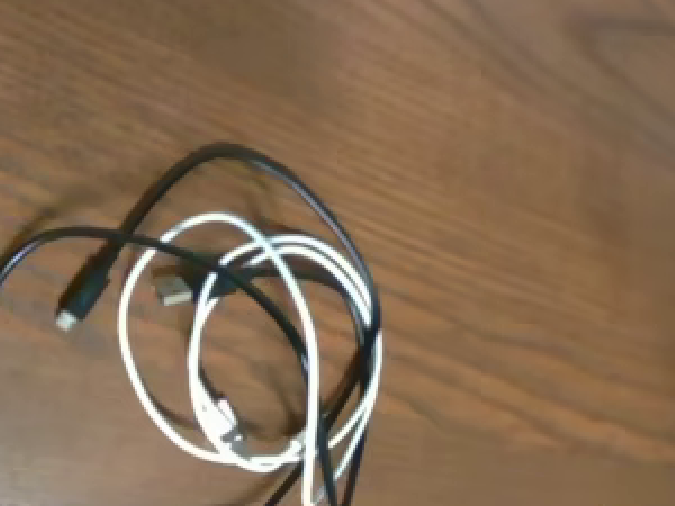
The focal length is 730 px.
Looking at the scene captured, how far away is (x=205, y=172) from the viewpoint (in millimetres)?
328

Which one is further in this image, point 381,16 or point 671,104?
point 671,104

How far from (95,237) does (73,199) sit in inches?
0.70

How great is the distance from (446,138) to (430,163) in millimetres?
18

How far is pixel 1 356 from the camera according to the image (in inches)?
11.15

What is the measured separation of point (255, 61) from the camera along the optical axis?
34.2 centimetres

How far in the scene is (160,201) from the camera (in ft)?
1.042

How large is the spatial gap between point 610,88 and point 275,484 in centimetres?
31.4

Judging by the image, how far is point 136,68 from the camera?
315 millimetres

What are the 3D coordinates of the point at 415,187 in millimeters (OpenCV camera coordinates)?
(40, -34, 383)

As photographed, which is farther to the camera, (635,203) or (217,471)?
(635,203)

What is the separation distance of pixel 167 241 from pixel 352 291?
9.3cm

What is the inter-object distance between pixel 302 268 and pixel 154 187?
79 mm

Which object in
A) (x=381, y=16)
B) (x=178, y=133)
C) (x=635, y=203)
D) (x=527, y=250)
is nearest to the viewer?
(x=178, y=133)

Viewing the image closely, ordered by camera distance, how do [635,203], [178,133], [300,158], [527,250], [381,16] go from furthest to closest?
[635,203], [527,250], [381,16], [300,158], [178,133]

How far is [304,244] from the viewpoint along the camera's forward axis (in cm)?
34.9

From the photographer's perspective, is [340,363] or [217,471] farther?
[340,363]

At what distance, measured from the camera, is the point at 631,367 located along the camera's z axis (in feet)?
1.507

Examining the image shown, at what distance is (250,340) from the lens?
334 millimetres

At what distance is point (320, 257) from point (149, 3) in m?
0.134

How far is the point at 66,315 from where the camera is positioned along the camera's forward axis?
0.292 meters

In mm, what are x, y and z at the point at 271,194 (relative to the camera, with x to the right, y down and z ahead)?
(-31, -27, 343)

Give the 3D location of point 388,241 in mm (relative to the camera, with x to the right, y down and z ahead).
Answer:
(26, -5, 374)
